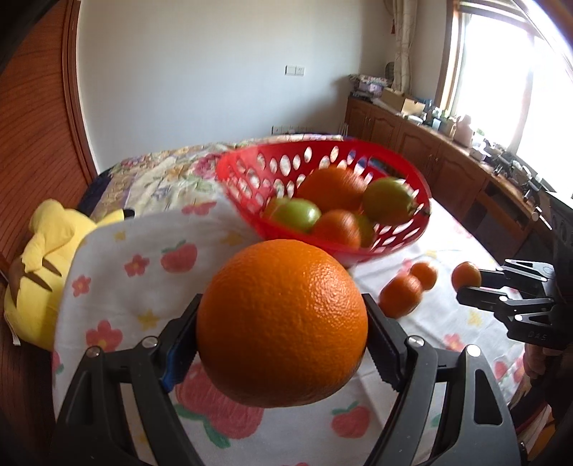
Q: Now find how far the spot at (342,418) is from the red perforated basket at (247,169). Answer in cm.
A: 29.2 cm.
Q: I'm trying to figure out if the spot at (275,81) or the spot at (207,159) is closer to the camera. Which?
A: The spot at (207,159).
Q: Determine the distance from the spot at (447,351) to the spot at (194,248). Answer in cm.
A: 26.7 cm.
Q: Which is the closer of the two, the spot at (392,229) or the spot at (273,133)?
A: The spot at (392,229).
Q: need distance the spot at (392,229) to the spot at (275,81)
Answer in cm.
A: 190.8 cm.
